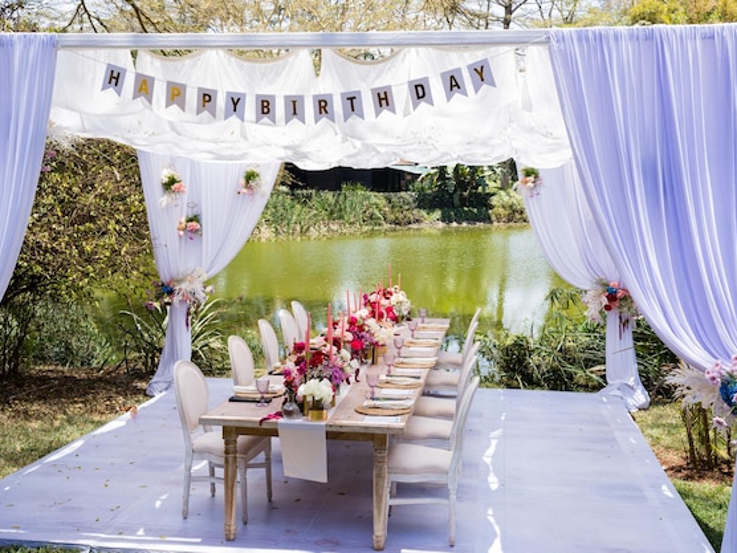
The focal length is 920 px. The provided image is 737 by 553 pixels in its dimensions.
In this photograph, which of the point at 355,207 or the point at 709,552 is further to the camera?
the point at 355,207

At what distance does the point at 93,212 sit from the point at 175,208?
35.2 inches

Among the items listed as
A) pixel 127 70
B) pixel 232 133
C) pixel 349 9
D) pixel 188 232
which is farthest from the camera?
pixel 349 9

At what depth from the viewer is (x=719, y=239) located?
444 cm

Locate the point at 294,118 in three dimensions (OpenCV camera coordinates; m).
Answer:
(-0.51, -1.08, 6.31)

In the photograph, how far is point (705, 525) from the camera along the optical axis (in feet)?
18.1

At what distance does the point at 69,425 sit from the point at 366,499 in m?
3.41

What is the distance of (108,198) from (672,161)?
5.94 metres

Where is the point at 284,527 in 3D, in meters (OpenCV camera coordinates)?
(-0.48, 1.43, 5.25)

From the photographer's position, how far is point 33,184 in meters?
4.98

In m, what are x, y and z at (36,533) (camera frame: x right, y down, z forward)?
(-1.86, 1.44, 5.13)

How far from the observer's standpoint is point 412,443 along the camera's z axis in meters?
5.87

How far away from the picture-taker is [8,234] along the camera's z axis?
4926mm

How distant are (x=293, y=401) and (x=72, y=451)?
263cm

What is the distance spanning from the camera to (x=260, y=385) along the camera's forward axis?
5250 millimetres

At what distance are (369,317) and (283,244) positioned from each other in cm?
785

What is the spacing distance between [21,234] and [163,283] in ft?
12.3

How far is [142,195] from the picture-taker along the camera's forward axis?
9175 millimetres

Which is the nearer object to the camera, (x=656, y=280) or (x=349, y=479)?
(x=656, y=280)

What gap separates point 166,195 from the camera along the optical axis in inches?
329

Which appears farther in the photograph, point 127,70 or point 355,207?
point 355,207

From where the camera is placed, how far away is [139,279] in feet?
30.9

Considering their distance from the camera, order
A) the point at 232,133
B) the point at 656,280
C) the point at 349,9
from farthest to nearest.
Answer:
the point at 349,9 > the point at 232,133 > the point at 656,280
